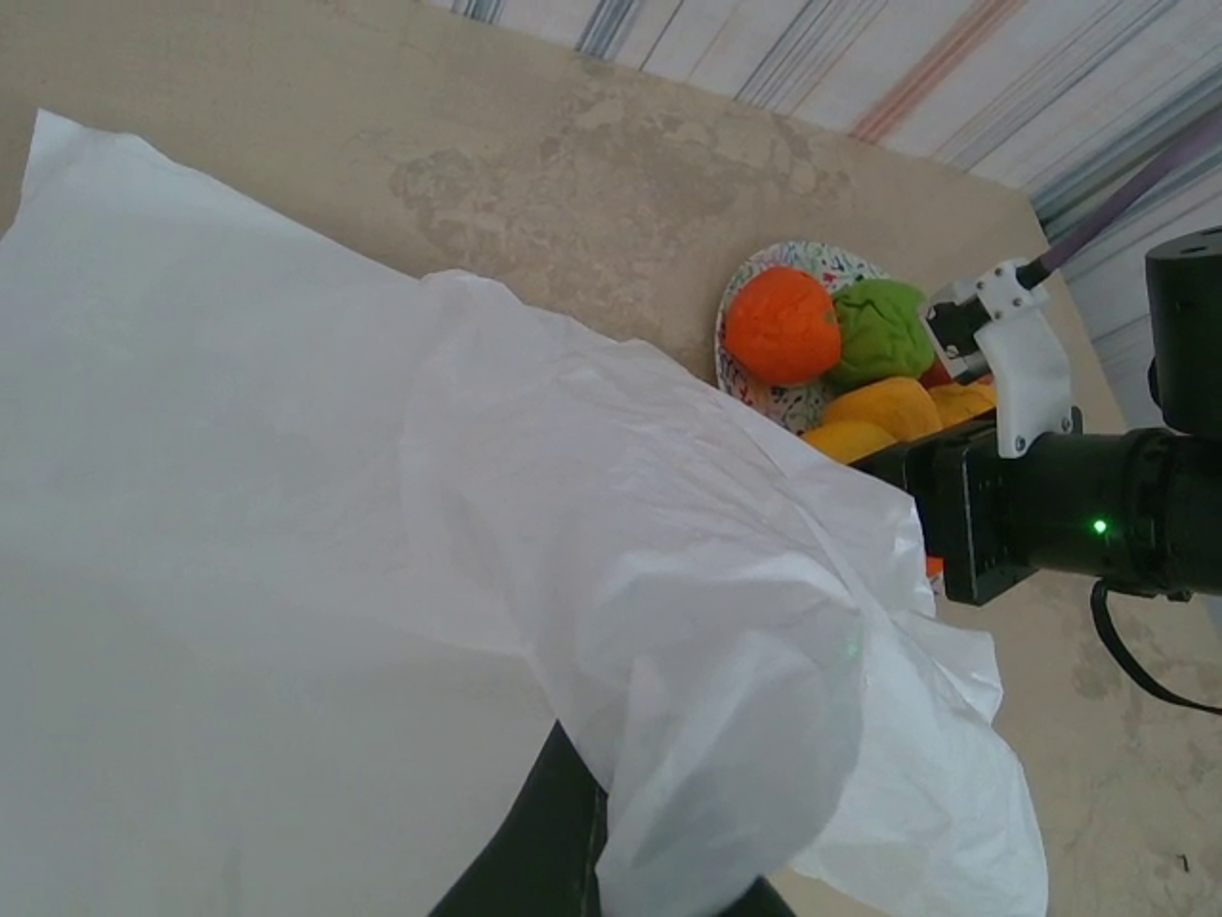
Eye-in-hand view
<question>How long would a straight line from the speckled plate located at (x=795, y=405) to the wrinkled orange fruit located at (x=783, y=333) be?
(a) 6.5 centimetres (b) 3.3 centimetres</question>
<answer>a</answer>
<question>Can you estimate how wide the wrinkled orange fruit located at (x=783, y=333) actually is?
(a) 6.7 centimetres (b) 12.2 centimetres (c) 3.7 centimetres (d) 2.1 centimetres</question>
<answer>a</answer>
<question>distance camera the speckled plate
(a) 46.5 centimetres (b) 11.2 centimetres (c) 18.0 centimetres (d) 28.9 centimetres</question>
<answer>a</answer>
